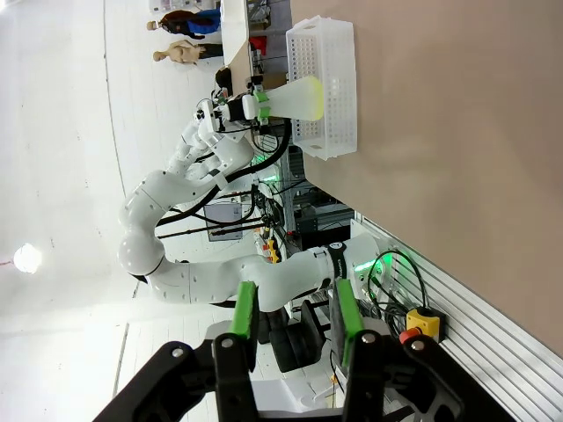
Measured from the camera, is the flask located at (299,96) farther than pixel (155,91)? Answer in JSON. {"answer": false}
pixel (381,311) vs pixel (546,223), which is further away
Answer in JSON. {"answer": "pixel (381,311)"}
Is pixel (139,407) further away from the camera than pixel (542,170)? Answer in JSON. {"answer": false}
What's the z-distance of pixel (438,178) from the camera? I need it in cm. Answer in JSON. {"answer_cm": 41.9}
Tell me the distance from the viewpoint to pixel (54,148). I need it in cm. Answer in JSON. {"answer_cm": 332.9}
